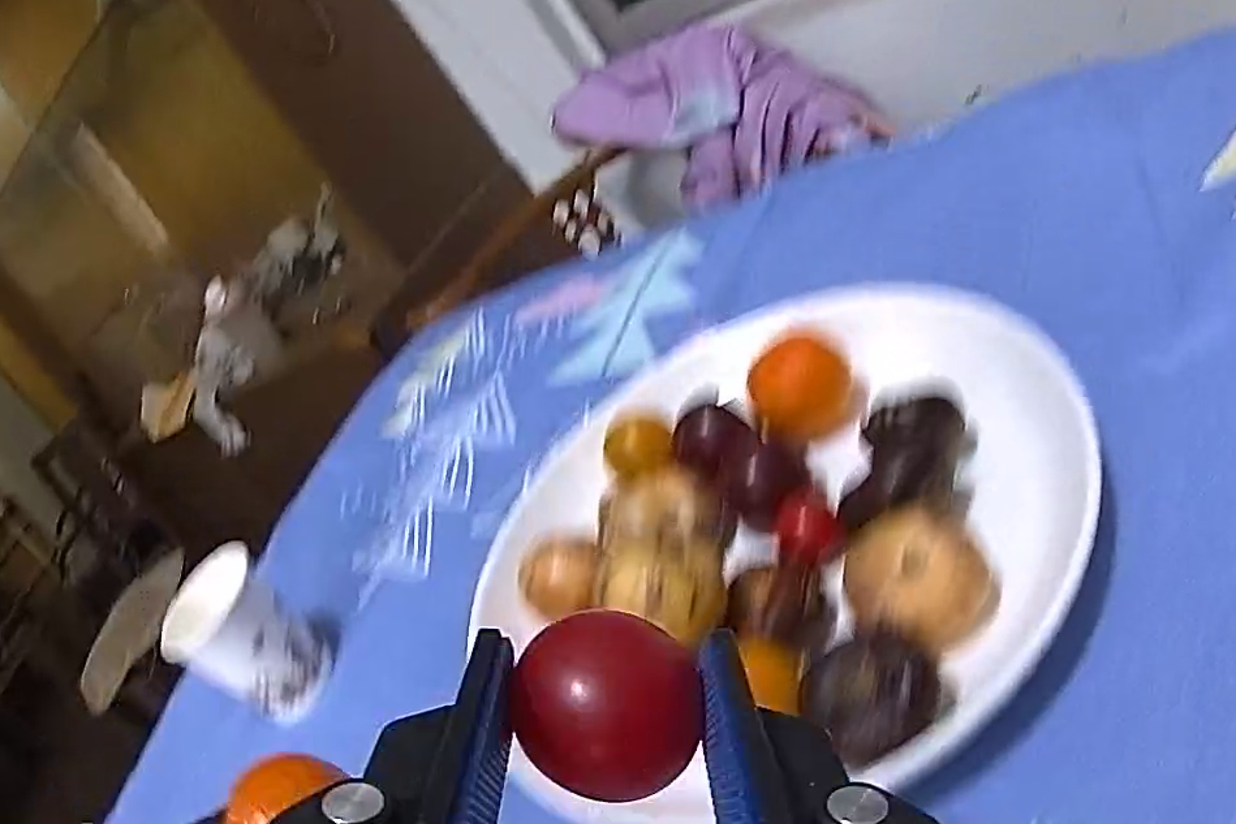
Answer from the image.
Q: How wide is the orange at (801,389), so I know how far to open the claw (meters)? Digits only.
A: 0.044
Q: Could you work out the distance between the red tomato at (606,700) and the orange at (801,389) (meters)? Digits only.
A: 0.237
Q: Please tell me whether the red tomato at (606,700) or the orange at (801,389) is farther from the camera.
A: orange
